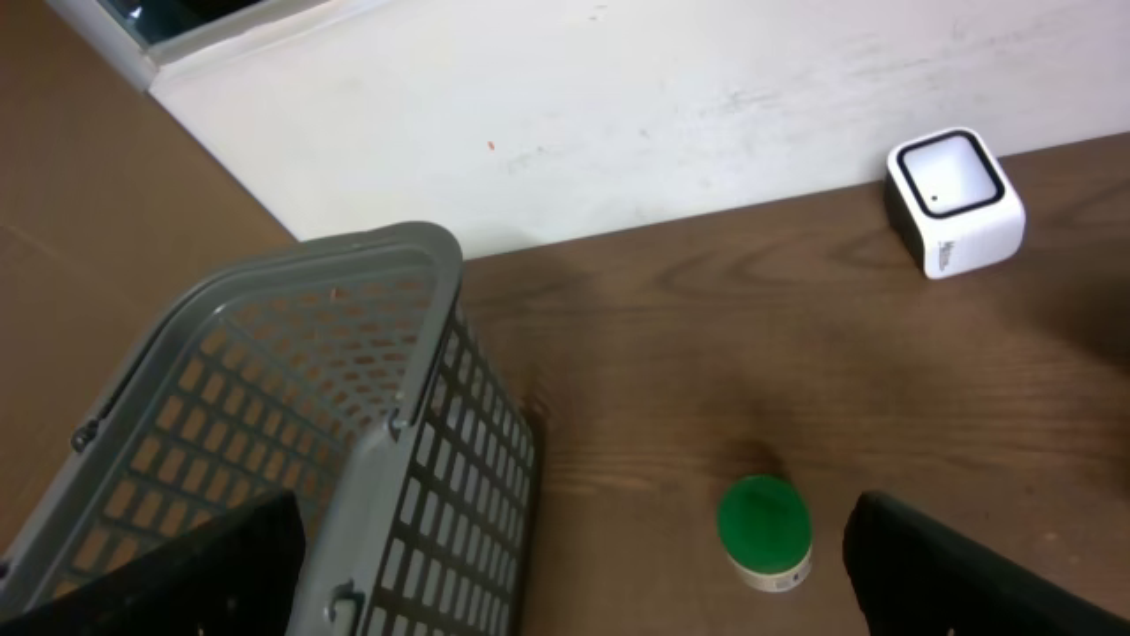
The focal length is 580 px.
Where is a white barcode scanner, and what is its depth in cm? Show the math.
Location: (956, 209)
Endpoints: (928, 135), (975, 268)
Span in the image = sqrt((975 - 928)**2 + (268 - 135)**2) = 141 px
Physical span ~ 13.7 cm
Distance = focal length * physical span / span in the image = 580 * 13.7 / 141 = 56.4 cm
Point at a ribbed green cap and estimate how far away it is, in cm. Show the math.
Location: (763, 513)
Endpoints: (764, 476), (764, 573)
Span in the image = 573 - 476 = 97 px
Physical span ~ 6.8 cm
Distance = focal length * physical span / span in the image = 580 * 6.8 / 97 = 40.7 cm
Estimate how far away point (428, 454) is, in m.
0.357
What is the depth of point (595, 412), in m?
0.608
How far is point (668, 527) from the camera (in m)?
0.513
